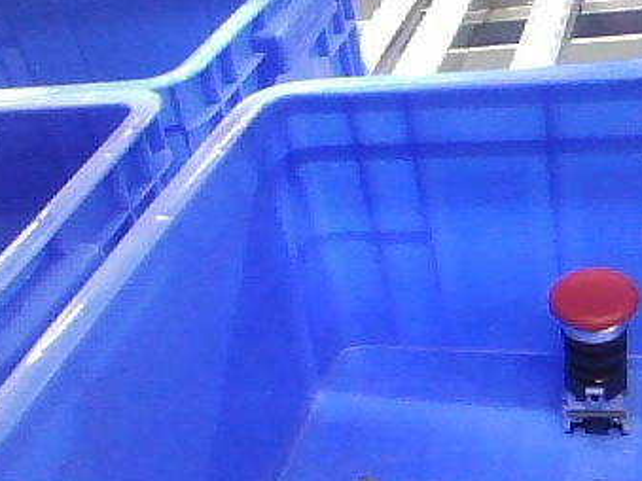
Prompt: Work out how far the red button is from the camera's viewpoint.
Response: The image puts the red button at a depth of 417 mm.

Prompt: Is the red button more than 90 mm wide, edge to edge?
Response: no

